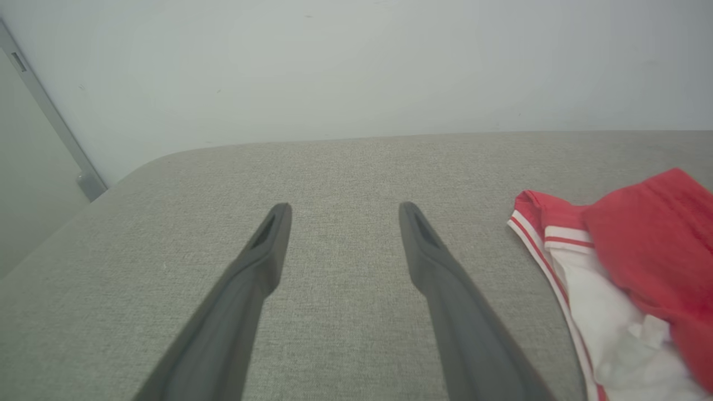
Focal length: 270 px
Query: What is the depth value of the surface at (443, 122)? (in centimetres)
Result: Somewhere near 57.6 centimetres.
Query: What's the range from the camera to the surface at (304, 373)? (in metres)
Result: Around 0.156 metres.
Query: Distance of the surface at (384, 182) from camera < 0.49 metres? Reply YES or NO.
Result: YES
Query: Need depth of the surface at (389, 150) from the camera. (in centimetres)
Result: About 38.2 centimetres from the camera.
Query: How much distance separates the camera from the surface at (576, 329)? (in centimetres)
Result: Close to 16.4 centimetres.
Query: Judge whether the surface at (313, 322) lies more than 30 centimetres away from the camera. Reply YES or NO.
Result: NO
